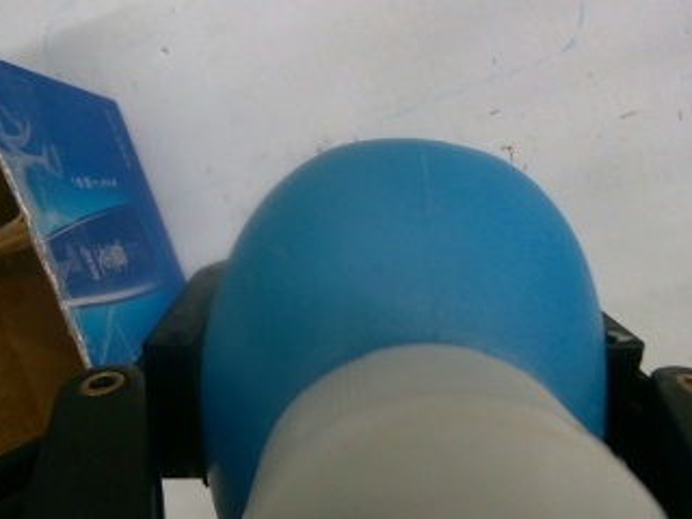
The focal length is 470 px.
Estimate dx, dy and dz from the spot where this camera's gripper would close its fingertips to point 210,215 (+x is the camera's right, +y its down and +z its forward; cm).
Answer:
(-12.0, -4.5, 28.2)

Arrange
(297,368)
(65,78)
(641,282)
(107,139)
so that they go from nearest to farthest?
1. (297,368)
2. (107,139)
3. (65,78)
4. (641,282)

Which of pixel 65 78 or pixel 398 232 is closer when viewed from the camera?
pixel 398 232

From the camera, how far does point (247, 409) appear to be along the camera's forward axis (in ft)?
0.230

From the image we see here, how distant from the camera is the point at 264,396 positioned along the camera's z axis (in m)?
0.069

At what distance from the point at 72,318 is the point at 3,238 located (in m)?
0.073

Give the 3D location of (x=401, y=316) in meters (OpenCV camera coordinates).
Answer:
(0.008, 0.008, 0.068)

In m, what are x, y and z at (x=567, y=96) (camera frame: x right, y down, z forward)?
(0.177, -0.131, 0.384)

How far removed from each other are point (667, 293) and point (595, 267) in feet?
0.217

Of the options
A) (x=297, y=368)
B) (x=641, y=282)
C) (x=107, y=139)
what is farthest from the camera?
(x=641, y=282)

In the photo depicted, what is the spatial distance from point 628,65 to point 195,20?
347 mm

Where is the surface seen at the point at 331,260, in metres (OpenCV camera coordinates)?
(-0.002, 0.000, 0.072)

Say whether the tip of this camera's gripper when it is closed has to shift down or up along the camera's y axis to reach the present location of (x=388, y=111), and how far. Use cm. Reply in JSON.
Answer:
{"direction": "up", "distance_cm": 12.8}

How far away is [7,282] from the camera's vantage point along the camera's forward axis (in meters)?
0.323

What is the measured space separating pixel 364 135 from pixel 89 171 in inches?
8.20

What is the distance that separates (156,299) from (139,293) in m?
0.023

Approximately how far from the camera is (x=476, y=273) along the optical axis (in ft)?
0.238

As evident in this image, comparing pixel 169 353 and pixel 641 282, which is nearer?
pixel 169 353

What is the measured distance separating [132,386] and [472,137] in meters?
0.368

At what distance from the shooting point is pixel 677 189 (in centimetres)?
39.7

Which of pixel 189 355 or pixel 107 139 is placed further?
pixel 107 139

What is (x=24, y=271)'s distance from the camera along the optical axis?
34.3 centimetres

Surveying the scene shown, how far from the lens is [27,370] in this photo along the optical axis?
12.46 inches

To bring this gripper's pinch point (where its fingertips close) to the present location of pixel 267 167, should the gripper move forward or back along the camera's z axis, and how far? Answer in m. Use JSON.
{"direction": "forward", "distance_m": 0.277}

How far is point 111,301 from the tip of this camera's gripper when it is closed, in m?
0.224

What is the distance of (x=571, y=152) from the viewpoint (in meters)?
0.392

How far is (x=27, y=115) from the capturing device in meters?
0.253
